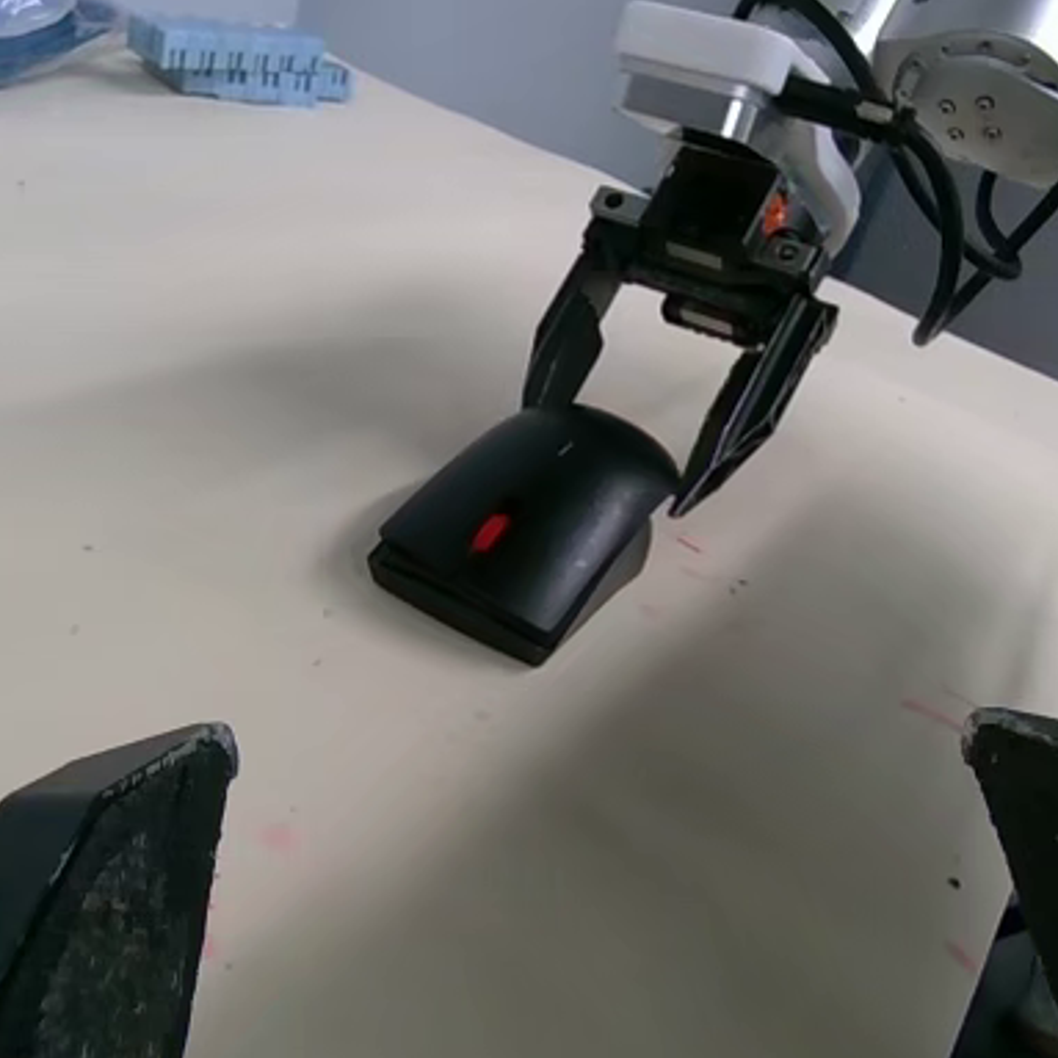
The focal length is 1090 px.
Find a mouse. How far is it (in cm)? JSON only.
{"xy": [529, 534], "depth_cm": 29.6}
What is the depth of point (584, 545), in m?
0.300
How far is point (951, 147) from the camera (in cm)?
34.8
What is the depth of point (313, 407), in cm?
37.2
